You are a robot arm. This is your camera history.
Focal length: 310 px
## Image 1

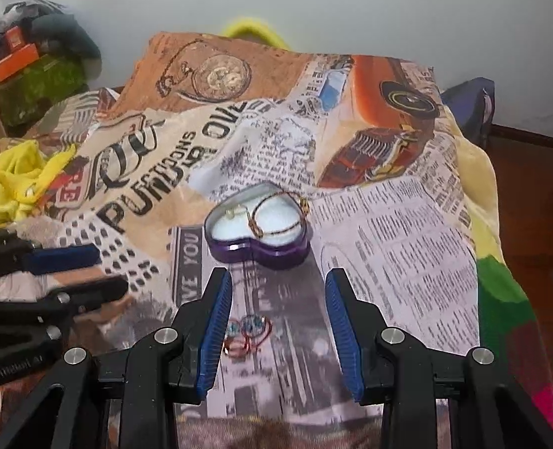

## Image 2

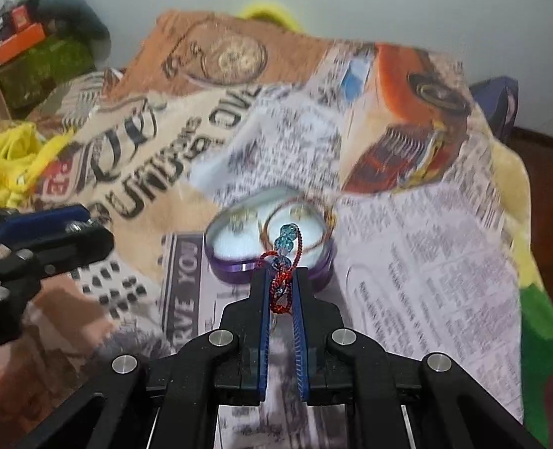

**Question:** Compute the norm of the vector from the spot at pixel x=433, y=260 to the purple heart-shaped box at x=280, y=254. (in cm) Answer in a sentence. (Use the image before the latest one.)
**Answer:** The direct distance between the spot at pixel x=433, y=260 and the purple heart-shaped box at x=280, y=254 works out to 15.6 cm.

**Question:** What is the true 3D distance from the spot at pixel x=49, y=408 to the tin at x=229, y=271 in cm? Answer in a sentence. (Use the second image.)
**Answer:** The straight-line distance between the spot at pixel x=49, y=408 and the tin at x=229, y=271 is 17.7 cm.

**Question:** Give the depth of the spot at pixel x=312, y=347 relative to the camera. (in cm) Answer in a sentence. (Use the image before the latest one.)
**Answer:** From where the picture was taken, the spot at pixel x=312, y=347 is about 22.9 cm away.

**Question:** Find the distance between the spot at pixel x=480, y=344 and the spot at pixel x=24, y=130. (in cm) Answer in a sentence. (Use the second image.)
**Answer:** Between the spot at pixel x=480, y=344 and the spot at pixel x=24, y=130, the distance is 84.1 cm.

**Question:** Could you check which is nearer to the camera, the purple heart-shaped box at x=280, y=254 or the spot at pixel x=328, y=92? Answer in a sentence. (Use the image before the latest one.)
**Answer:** Between the spot at pixel x=328, y=92 and the purple heart-shaped box at x=280, y=254, the nearer to the camera turns out to be the purple heart-shaped box at x=280, y=254.

